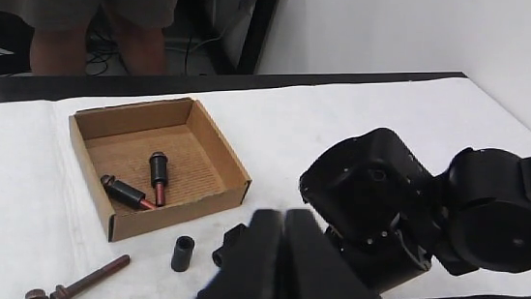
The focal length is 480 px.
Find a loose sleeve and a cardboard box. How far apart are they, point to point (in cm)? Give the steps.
Loose sleeve: pixel (181, 253), depth ≈ 44.3 cm
Cardboard box: pixel (88, 167), depth ≈ 48.0 cm
Gap in the image plane ≈ 12.5 cm
Depth gap = 48.0 - 44.3 = 3.7 cm
Distance = √(gap in the image plane² + depth gap²) = √(12.5² + 3.7²) = 13.0 cm
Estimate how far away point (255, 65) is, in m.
1.870
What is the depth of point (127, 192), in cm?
49.6
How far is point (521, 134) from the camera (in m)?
0.862
